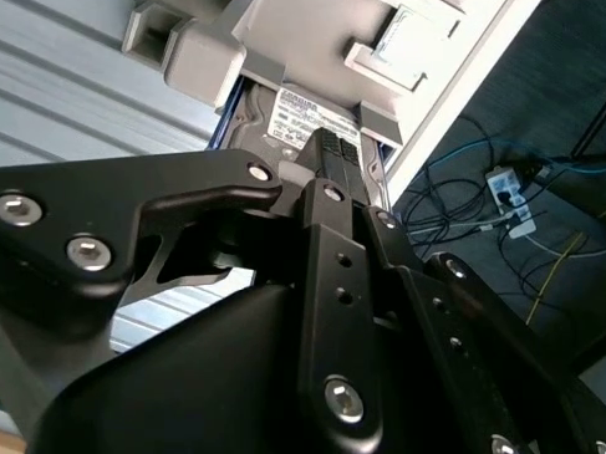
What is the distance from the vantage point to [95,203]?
0.080m

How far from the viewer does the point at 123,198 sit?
84 millimetres

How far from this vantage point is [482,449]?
2.66 inches

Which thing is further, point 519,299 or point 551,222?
point 519,299

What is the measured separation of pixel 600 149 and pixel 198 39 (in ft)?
4.207

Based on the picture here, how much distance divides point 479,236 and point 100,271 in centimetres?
143.8

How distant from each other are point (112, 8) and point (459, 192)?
114.0 cm

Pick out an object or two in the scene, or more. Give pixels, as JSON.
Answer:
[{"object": "disk", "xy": [304, 125]}]

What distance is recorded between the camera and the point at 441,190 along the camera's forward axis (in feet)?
4.346

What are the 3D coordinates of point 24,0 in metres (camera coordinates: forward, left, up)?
(0.330, 0.194, 0.157)

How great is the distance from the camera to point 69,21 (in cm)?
33.7

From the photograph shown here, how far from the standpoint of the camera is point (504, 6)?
1.039 ft

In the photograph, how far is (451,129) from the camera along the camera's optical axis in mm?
1218

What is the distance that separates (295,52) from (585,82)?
1057mm

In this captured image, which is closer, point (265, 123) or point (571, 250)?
point (265, 123)

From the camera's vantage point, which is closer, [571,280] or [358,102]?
[358,102]

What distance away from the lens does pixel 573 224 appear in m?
1.321

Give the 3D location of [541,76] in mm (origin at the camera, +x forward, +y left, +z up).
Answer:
(1126, -559, 352)
